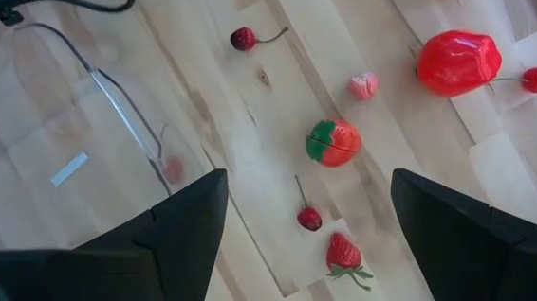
best vertical move in the frame to get away from the strawberry located at <342, 254>: up
Decreasing the gripper's distance from the strawberry located at <342, 254> requires a lateral move to the right.
To get the strawberry located at <342, 254> to the position of the cherry located at <309, 216>, move it in camera terms 3 cm to the left, 3 cm up and 1 cm forward.
